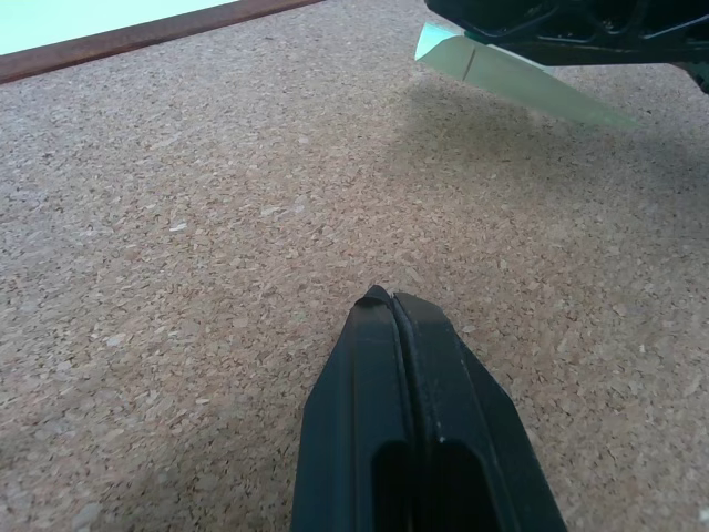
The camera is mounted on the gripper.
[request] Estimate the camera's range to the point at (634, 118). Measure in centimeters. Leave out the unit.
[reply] 17.4
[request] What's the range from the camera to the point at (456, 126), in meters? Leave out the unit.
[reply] 0.162
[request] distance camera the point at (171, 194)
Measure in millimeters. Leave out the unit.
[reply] 130
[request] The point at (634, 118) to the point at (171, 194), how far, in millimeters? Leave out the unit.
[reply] 177
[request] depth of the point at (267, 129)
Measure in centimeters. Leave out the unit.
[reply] 15.4
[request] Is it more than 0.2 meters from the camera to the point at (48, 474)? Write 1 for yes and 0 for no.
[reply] 0
